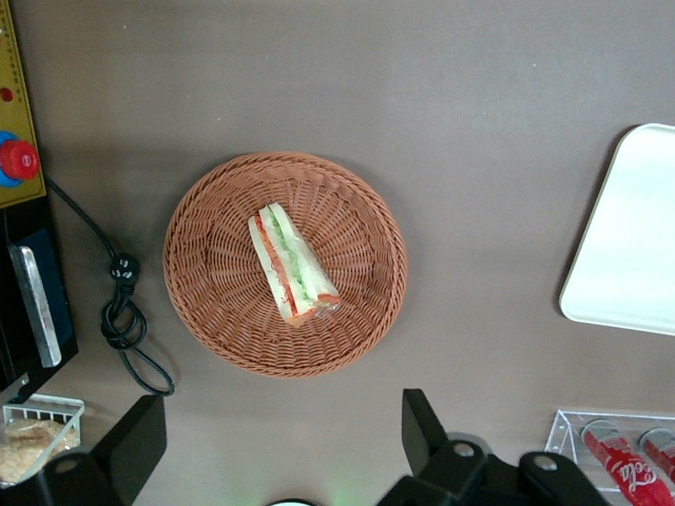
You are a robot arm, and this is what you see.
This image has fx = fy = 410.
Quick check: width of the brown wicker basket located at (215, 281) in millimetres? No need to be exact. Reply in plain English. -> The brown wicker basket located at (215, 281) is roughly 292 mm across.
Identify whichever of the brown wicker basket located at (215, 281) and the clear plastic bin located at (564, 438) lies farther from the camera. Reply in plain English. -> Between the brown wicker basket located at (215, 281) and the clear plastic bin located at (564, 438), the more distant from the lens is the clear plastic bin.
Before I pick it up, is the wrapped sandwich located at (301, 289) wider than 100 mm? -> no
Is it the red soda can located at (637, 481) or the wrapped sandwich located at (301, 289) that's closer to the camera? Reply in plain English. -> Between the wrapped sandwich located at (301, 289) and the red soda can located at (637, 481), the nearer to the camera turns out to be the wrapped sandwich.
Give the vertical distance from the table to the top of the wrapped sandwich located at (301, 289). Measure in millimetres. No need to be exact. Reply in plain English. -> The top of the wrapped sandwich located at (301, 289) is 134 mm above the table.
